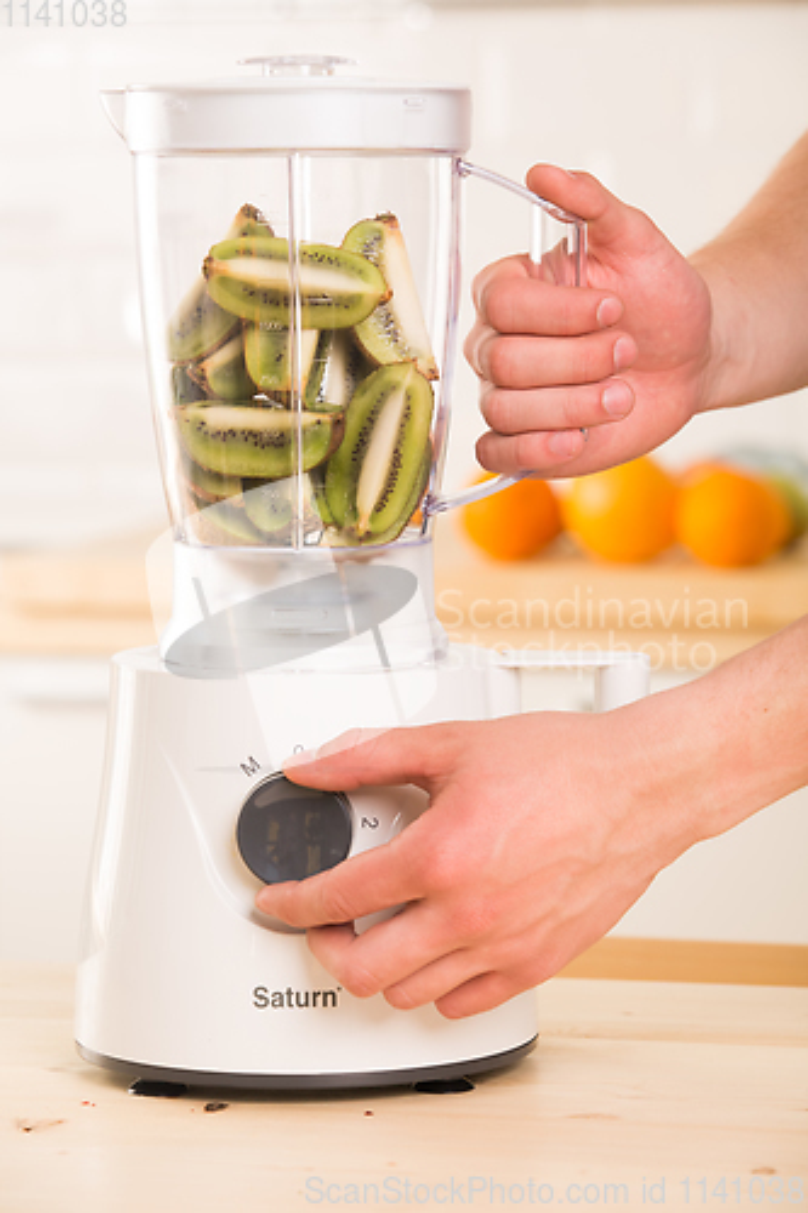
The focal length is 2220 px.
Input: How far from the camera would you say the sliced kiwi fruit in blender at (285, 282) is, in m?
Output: 0.797 m
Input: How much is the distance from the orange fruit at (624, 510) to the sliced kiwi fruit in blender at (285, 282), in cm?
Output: 80.9 cm
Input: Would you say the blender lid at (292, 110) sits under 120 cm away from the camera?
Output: yes
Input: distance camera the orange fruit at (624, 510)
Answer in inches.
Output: 62.2 in
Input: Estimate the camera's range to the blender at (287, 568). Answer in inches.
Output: 30.9 in
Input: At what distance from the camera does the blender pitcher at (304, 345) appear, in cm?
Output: 79.6 cm
